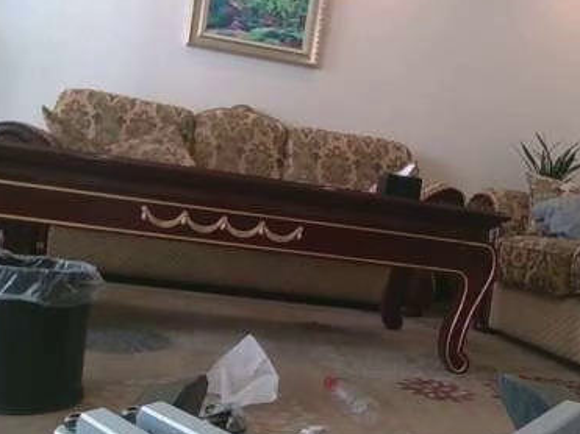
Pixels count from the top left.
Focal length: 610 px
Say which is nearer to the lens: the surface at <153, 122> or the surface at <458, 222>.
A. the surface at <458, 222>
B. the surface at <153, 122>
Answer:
A
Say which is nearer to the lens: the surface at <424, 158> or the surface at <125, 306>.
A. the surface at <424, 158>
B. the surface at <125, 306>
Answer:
B
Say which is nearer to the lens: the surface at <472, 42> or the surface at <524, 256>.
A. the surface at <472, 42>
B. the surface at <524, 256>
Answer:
B
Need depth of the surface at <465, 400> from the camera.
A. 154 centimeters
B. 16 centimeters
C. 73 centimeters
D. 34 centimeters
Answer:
A
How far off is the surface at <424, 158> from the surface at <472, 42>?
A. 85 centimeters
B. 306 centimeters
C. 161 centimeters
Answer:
A
